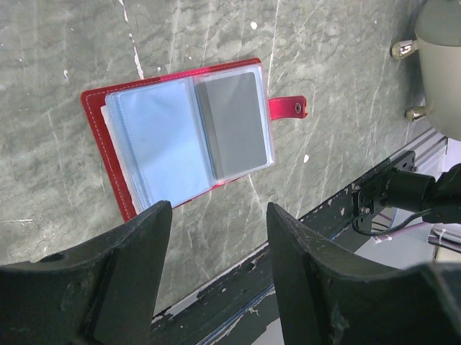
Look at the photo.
1. Report fingertip-to-red cover at column 284, row 107 range. [cm] Just the number.
16.1
